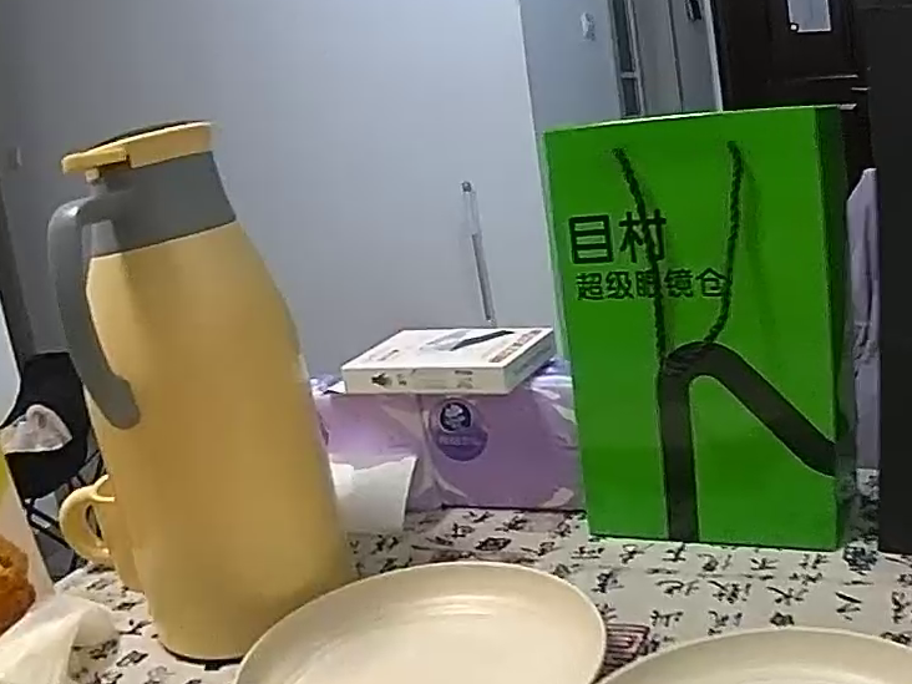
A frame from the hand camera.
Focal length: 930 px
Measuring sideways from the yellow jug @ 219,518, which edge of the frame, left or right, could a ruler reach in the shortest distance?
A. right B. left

B

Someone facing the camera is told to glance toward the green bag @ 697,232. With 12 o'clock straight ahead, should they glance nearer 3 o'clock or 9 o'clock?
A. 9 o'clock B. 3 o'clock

A

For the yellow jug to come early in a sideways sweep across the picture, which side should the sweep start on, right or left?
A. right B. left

B

